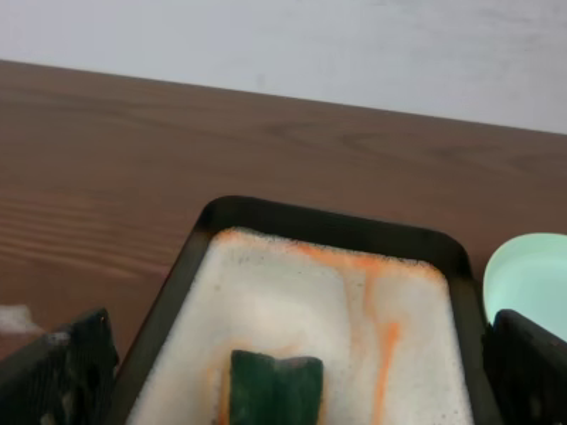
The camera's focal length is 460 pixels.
From the fingertips, the nearer of the black tray at pixel (328,228) and the green sponge at pixel (277,384) is the green sponge.
